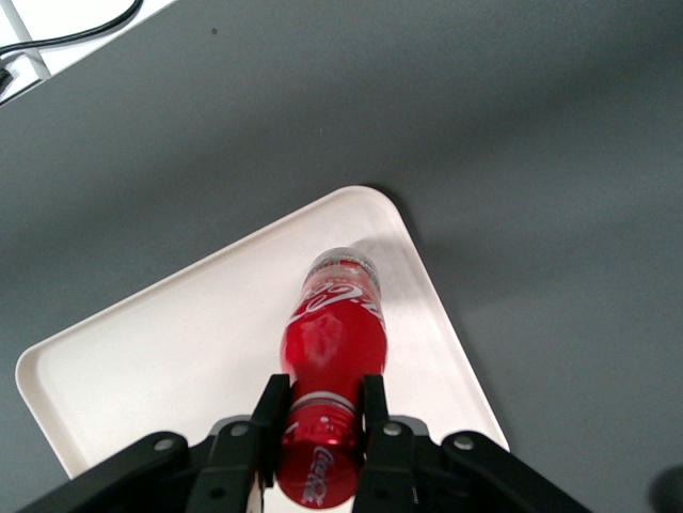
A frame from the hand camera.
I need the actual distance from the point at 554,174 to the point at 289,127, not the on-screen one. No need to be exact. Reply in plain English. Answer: Straight-line distance, the point at 554,174 to the point at 289,127: 19 centimeters.
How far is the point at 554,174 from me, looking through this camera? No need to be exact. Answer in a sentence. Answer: Relative to the camera, the point at 554,174 sits at a depth of 29 centimeters.
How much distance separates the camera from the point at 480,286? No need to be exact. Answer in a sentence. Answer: The distance between the camera and the point at 480,286 comes out to 31 centimeters.
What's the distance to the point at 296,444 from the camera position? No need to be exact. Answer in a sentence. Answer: From the viewpoint of this photo, the point at 296,444 is 12 centimeters away.
